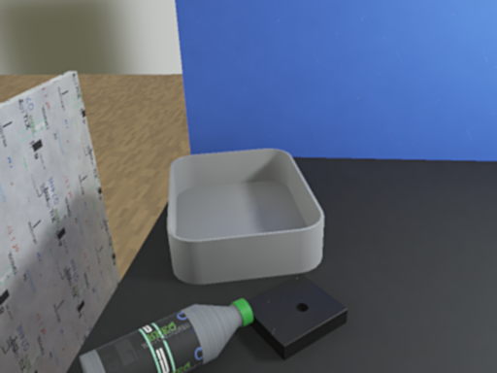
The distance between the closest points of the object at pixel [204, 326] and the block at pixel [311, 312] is 0.007 m.
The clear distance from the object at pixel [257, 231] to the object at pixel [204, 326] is 0.082 m.
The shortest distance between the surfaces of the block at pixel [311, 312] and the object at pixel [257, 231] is 0.028 m.
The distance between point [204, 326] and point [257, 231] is 0.275 m.
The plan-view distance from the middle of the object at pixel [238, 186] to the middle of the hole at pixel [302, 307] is 0.247 m.
